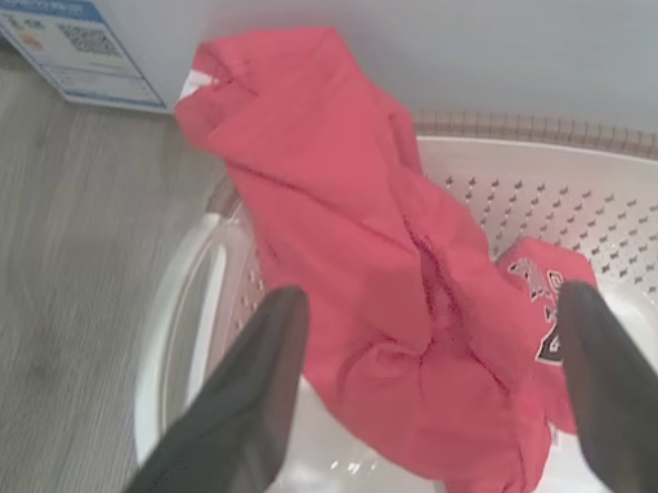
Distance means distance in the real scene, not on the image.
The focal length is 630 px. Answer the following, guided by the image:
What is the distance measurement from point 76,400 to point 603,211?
352mm

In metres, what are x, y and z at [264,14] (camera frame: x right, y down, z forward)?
(-0.030, -0.115, 0.329)

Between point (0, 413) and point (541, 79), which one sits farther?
point (0, 413)

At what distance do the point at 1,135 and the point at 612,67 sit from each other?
0.424 metres

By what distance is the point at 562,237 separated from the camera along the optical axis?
1.201ft

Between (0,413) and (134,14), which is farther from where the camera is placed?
(0,413)

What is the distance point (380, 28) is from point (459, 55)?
0.043 meters

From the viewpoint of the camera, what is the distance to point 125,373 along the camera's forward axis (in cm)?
44.4

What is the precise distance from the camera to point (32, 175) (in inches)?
19.38

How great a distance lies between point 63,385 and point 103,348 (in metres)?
0.033

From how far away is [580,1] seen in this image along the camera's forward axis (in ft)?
0.885

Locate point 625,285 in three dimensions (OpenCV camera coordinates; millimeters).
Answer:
(177, 23, 355)

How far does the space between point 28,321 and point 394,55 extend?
0.990 ft

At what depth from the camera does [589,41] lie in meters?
0.293

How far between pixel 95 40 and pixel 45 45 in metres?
0.038

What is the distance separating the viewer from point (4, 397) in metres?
0.445

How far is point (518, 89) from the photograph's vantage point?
1.128 ft

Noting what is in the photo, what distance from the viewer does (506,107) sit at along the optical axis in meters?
0.364

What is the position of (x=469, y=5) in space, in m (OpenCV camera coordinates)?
(0.065, -0.112, 0.289)

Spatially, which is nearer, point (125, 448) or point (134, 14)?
point (134, 14)

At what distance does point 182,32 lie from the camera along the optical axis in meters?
0.361
